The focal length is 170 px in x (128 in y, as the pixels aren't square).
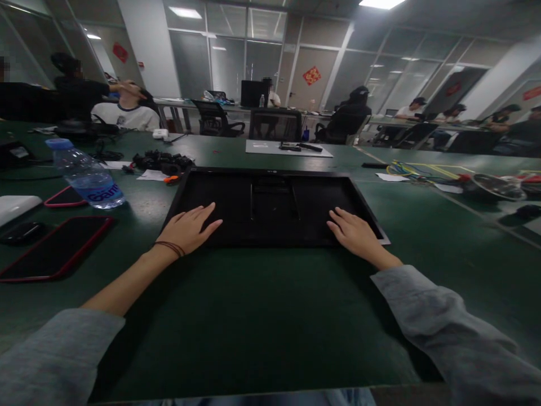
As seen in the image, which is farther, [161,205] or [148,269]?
[161,205]

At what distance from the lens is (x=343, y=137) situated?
279.8 cm

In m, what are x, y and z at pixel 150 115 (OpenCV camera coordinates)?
(-1.023, -0.981, 1.428)

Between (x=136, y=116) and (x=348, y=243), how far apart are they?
199.4 centimetres

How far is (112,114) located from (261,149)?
1.524 m

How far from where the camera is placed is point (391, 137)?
4.963 meters

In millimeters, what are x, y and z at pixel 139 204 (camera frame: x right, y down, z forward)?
(-358, 5, 455)

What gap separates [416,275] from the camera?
291mm

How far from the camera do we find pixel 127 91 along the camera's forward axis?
1393mm

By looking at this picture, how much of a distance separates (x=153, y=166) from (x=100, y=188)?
27.3 cm

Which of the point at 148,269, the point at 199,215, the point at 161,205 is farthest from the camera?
the point at 161,205

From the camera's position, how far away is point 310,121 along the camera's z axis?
19.885 feet

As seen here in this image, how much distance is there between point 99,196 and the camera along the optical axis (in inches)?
15.01

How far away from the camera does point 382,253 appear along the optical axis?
31.8 centimetres

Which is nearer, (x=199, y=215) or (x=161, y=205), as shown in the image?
(x=199, y=215)

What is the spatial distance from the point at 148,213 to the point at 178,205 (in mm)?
108

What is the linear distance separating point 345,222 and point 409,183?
601mm

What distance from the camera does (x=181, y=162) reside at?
2.088ft

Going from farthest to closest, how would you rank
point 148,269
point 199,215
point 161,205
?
1. point 161,205
2. point 199,215
3. point 148,269

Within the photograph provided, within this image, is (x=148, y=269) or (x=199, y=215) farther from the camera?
(x=199, y=215)

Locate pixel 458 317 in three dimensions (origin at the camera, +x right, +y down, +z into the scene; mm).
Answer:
(232, 188, 229)

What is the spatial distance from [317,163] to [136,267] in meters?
0.853

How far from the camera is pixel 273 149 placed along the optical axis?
3.143ft
